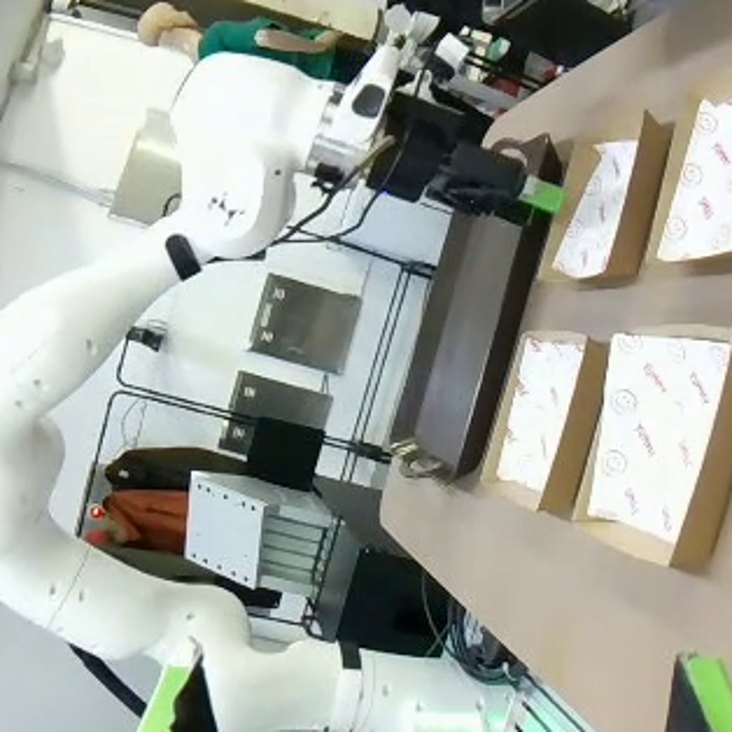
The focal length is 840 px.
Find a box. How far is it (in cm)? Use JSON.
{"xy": [702, 493], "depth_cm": 47.5}
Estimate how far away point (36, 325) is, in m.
0.669
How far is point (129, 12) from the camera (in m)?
4.062
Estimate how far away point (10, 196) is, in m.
3.795
